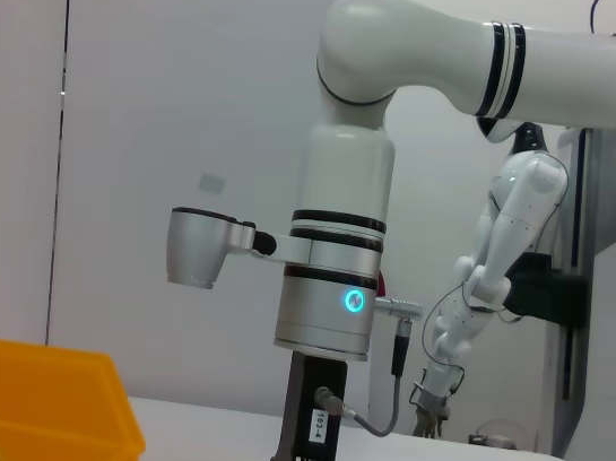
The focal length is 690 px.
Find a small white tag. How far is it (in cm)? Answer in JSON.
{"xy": [318, 428], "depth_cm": 48.0}
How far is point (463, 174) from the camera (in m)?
2.29
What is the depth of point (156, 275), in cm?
84.3
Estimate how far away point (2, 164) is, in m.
0.76
